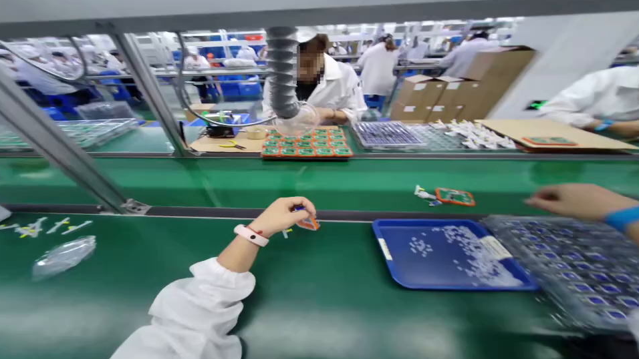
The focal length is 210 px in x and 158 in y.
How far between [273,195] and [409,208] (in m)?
0.78

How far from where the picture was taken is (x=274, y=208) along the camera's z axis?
33.0 cm

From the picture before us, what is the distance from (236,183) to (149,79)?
571mm

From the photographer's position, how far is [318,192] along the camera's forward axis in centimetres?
105.3

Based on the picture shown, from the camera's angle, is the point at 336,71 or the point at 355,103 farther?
the point at 355,103

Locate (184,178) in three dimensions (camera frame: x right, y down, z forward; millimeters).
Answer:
(-591, -5, 830)

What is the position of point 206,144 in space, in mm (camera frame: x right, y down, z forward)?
(-467, -193, 798)

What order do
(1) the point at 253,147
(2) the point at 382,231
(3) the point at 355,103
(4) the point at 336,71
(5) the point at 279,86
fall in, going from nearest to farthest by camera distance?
(2) the point at 382,231 → (5) the point at 279,86 → (1) the point at 253,147 → (4) the point at 336,71 → (3) the point at 355,103

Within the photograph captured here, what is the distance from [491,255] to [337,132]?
2.292ft

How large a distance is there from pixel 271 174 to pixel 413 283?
27.19 inches

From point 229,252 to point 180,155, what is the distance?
0.64m

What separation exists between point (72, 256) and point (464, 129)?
142.3 cm

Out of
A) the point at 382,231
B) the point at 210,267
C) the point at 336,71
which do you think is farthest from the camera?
the point at 336,71

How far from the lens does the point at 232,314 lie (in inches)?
10.02

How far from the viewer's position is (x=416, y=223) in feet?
1.64

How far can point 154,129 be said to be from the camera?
997 mm

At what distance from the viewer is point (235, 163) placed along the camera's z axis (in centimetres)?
81.4

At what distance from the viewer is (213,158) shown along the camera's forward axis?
0.77 m

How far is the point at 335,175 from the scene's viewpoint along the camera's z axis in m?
1.04

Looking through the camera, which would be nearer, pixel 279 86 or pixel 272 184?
pixel 279 86

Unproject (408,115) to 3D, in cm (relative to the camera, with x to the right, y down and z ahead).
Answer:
(109.4, -107.8, 286.2)

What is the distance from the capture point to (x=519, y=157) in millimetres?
940

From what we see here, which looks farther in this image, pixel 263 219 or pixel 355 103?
pixel 355 103
